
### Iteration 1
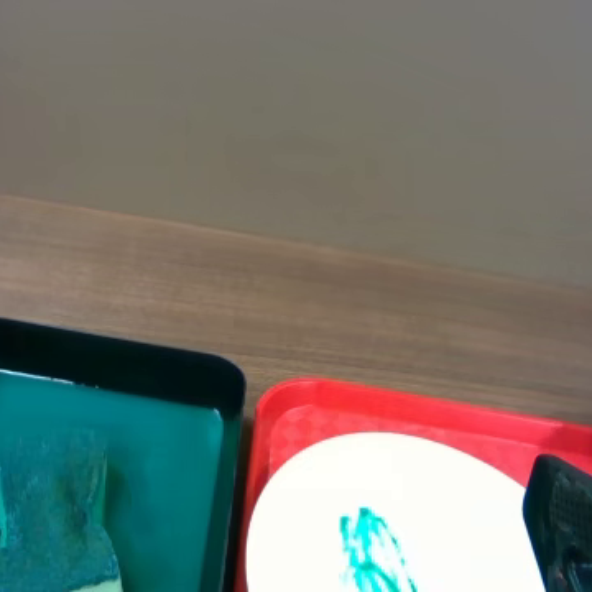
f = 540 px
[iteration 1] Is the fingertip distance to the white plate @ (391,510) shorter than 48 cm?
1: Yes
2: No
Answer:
1

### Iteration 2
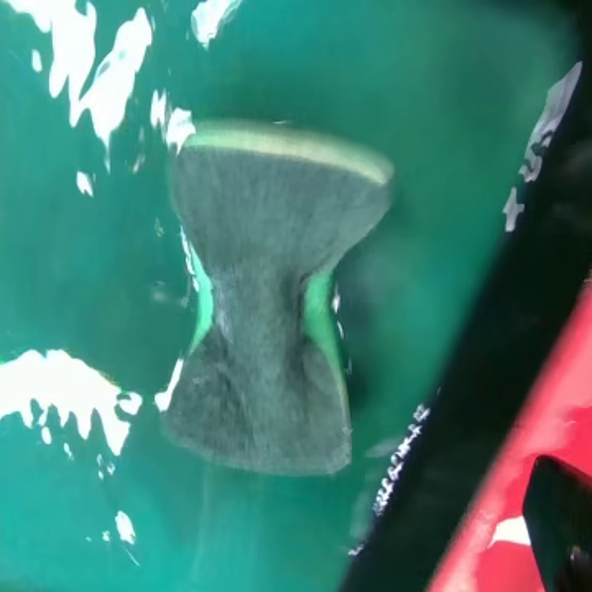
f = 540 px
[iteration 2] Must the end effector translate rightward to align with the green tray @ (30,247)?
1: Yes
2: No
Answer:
2
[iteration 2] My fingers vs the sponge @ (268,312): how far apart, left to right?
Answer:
right 0.3 cm
